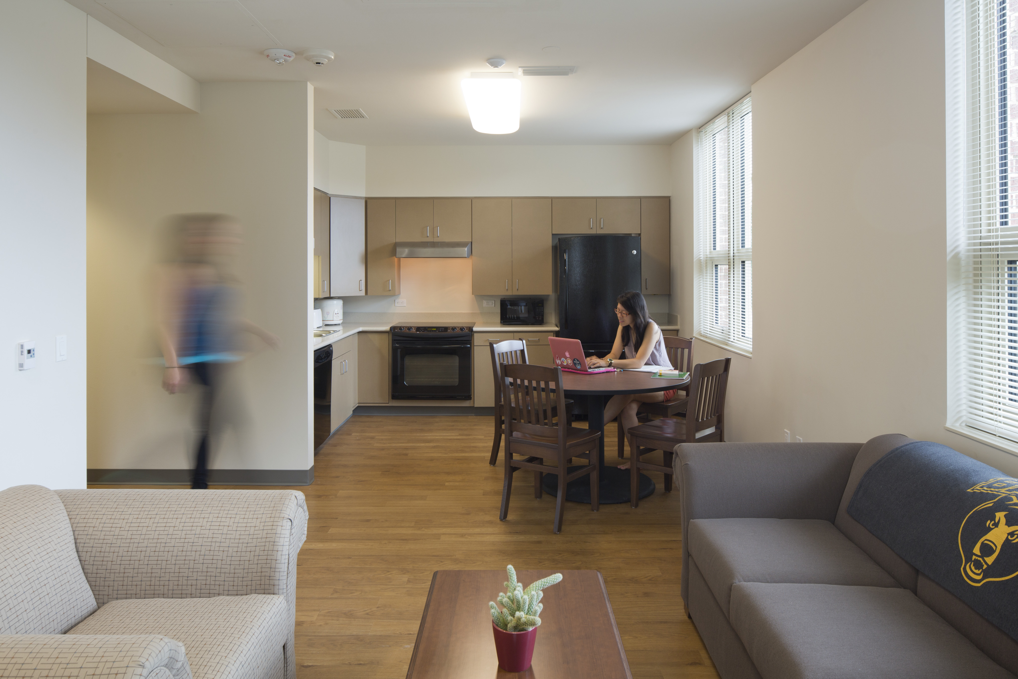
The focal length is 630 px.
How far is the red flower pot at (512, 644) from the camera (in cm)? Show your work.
Endpoints: (493, 623), (528, 668)
Physical span: about 13.3 cm
Apparent span = sqrt((528 - 493)^2 + (668 - 623)^2) = 57 px
Depth = focal length * physical span / apparent span = 630 * 13.3 / 57 = 147.0 cm
